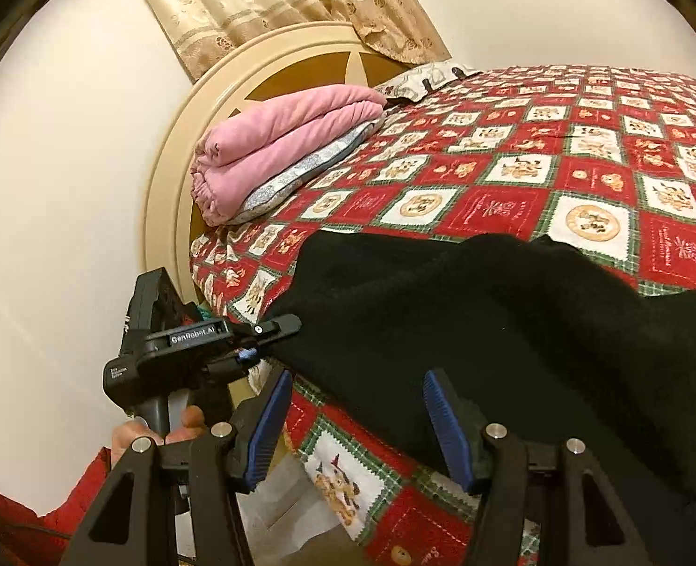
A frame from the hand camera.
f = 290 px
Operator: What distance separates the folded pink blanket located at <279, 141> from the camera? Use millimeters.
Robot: About 597 millimeters from the camera.
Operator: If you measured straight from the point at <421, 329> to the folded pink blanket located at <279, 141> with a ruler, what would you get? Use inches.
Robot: 23.0 inches
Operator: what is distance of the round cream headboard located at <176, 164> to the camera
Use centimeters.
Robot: About 76.3 centimeters from the camera.
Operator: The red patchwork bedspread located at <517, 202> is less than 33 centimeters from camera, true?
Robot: yes
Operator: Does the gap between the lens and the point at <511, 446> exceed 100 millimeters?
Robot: no
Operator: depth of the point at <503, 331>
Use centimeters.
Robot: That's 15.6 centimeters.
